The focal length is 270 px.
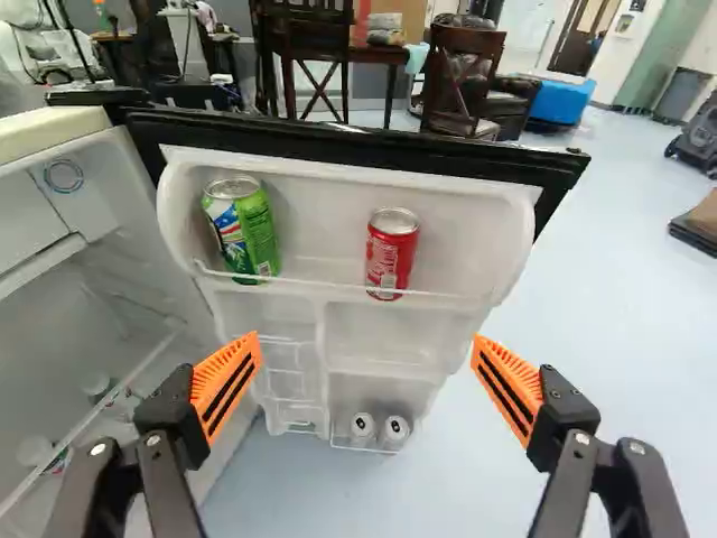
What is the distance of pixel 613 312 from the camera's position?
49.34 inches

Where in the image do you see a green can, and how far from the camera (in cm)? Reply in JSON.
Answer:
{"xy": [248, 228], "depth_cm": 27.5}

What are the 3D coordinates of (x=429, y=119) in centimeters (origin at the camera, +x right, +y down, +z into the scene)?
(39.6, -105.0, 175.0)

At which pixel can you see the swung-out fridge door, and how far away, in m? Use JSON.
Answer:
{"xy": [387, 341], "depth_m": 0.460}

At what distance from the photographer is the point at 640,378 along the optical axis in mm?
1010

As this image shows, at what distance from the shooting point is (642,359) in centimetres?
107.7

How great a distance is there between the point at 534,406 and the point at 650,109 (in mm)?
7563

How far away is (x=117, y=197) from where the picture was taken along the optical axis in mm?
339

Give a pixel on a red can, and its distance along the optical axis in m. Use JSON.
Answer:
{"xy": [391, 252], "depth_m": 0.279}

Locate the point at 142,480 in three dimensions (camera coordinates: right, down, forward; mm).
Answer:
(-77, 68, 88)

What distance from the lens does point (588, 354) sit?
1076 millimetres

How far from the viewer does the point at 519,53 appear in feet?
15.84

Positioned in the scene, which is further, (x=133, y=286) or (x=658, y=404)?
(x=658, y=404)

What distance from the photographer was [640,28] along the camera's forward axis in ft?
12.79

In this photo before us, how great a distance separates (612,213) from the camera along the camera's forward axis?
1964mm

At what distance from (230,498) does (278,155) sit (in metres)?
0.80

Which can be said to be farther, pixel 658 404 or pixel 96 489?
pixel 658 404

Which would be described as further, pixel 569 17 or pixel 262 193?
pixel 569 17

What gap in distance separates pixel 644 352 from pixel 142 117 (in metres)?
1.69

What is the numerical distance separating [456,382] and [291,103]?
1.84m
